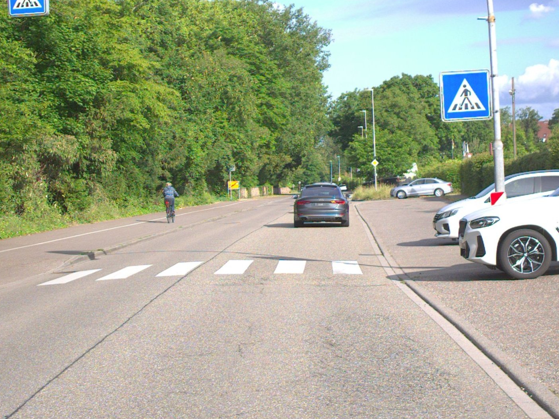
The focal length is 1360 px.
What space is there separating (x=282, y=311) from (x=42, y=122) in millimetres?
31548

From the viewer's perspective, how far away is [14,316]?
58.5ft

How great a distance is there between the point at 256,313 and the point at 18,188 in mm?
30055

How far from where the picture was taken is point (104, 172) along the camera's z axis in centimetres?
6097

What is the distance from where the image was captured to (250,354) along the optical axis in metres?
12.6

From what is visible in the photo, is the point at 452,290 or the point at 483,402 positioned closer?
the point at 483,402

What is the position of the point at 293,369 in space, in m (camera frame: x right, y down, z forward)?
(0.12, 1.35, 11.53)

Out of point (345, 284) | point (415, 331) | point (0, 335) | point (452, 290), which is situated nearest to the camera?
point (415, 331)

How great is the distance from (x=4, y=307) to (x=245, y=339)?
7.03 meters

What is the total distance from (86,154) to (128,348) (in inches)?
1623

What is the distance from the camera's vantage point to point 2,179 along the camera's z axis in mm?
44802

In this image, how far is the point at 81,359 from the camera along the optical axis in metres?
12.6

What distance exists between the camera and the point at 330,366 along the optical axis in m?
11.7

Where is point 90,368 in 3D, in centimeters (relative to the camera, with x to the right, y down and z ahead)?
(-164, 138, 1178)

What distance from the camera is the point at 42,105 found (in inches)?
2073

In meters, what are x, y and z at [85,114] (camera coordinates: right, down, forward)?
(-8.17, -3.97, 57.23)

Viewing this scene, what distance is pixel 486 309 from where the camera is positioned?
1637cm

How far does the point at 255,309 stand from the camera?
17124 mm

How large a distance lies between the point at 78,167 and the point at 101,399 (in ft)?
151

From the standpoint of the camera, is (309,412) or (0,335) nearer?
(309,412)

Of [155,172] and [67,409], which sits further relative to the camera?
[155,172]

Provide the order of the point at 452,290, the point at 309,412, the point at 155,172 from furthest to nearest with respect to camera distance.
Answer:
the point at 155,172 → the point at 452,290 → the point at 309,412

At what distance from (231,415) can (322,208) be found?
3436 centimetres
